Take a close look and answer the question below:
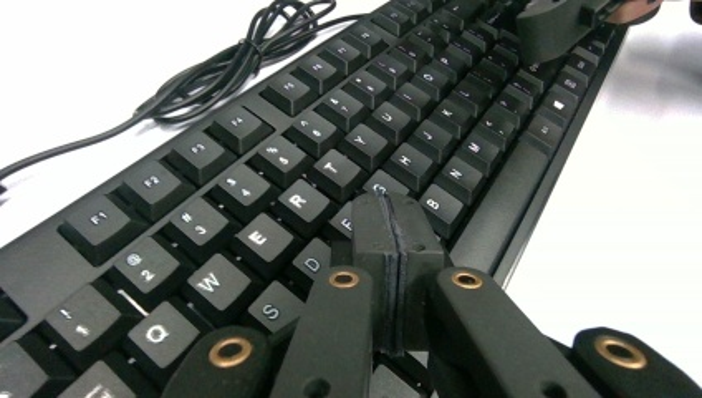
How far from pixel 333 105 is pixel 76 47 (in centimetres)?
13.6

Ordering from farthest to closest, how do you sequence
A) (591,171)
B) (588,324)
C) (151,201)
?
(591,171) → (588,324) → (151,201)

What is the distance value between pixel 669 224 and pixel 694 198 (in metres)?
0.03

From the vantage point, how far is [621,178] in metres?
0.18

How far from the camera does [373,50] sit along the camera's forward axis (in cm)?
18.0

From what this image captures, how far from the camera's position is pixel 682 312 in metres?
0.14

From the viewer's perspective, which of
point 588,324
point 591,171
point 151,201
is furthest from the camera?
point 591,171

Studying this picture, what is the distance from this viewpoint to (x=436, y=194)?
137 millimetres

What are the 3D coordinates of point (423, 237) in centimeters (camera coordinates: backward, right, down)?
(-7.6, 1.5, 0.8)

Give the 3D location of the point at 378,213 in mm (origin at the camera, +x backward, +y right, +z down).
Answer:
(-88, 7, 3)

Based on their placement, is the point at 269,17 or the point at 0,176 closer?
the point at 0,176

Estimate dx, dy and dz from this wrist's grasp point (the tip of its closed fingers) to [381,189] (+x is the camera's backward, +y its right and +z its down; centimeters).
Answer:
(-2.0, 0.2, -1.1)

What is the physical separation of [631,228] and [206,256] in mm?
184

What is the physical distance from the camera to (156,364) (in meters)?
0.09

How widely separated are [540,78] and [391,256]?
0.17 m

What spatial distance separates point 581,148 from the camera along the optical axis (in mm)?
192

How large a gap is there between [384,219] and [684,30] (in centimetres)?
34.7

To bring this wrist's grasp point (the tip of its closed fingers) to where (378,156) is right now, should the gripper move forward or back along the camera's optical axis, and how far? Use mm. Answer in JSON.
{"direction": "forward", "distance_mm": 30}

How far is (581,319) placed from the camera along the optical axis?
0.447 feet

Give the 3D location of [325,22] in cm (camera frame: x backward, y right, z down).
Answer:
(-20.9, -1.5, -10.3)

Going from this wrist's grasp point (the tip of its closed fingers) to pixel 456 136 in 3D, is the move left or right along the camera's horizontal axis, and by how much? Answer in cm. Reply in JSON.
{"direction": "right", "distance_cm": 3.7}

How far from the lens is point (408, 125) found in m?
0.16

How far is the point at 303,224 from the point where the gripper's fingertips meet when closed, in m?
0.03

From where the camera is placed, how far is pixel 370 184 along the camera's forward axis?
0.13 meters

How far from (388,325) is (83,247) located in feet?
0.31

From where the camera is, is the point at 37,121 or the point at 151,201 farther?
the point at 37,121

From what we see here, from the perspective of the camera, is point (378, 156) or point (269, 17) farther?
point (269, 17)
